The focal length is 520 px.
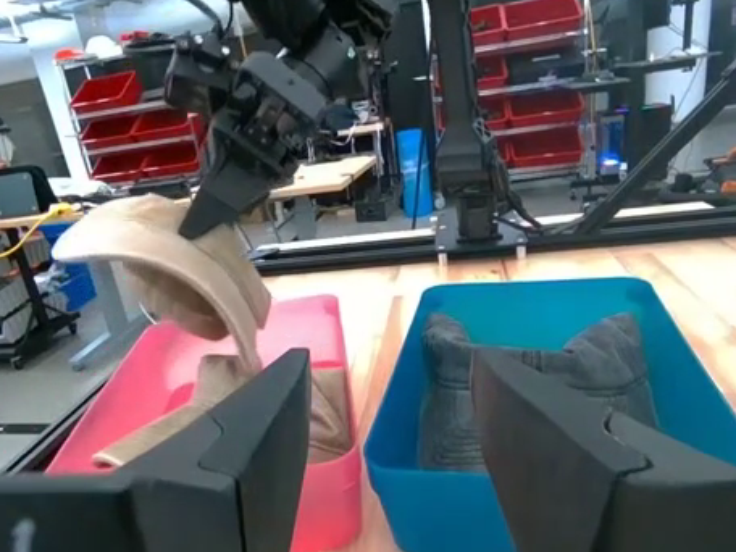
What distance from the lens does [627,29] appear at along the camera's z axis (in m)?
3.56

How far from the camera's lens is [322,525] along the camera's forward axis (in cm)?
30.0

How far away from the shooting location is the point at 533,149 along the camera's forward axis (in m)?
3.81

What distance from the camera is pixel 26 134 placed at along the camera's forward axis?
4476 millimetres

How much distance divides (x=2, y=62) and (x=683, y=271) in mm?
5492

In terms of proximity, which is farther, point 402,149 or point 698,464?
point 402,149

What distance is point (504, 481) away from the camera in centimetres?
9.0

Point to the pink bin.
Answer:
(312, 376)

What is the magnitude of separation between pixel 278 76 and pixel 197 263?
128mm

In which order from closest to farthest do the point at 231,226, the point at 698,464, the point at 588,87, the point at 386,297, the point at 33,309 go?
the point at 698,464 → the point at 231,226 → the point at 386,297 → the point at 33,309 → the point at 588,87

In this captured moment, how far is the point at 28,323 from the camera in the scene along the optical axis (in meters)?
2.89

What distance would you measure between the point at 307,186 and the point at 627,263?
1650 mm

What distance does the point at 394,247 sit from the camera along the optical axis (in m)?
0.82

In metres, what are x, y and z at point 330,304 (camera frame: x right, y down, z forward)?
(-0.037, 0.027, 0.500)

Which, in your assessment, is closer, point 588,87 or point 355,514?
point 355,514

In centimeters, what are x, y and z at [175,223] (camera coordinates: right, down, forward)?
(-13.4, -3.6, 35.7)

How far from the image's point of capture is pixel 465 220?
0.76m

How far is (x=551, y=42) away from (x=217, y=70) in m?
3.85
